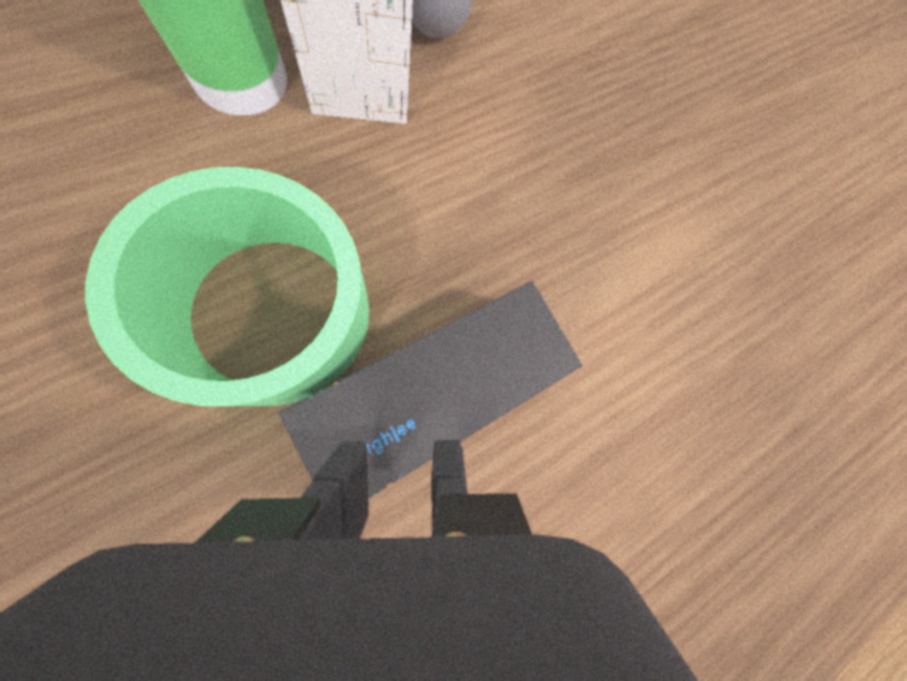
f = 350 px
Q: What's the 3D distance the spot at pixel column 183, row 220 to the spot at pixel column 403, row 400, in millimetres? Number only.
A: 116
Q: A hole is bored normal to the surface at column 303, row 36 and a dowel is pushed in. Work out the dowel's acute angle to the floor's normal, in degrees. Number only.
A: 90
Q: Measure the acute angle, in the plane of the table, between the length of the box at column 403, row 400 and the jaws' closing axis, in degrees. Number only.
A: 29
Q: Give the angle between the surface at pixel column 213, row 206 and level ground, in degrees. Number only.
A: 90
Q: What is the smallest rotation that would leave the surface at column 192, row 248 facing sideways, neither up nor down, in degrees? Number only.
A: 0
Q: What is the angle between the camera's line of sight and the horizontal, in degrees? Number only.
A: 76
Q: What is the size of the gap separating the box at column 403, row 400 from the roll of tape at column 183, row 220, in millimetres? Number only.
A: 5
